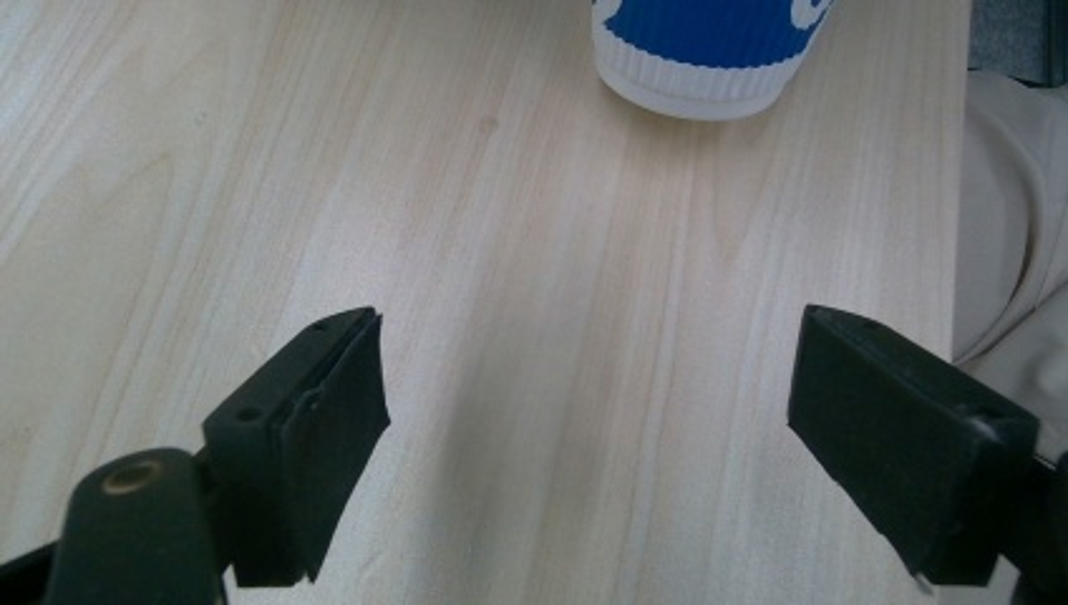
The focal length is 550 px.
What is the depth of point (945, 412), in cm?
6.5
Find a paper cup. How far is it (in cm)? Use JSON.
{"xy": [698, 56], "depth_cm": 13.5}
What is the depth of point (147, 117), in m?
0.16
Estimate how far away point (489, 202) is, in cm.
16.1
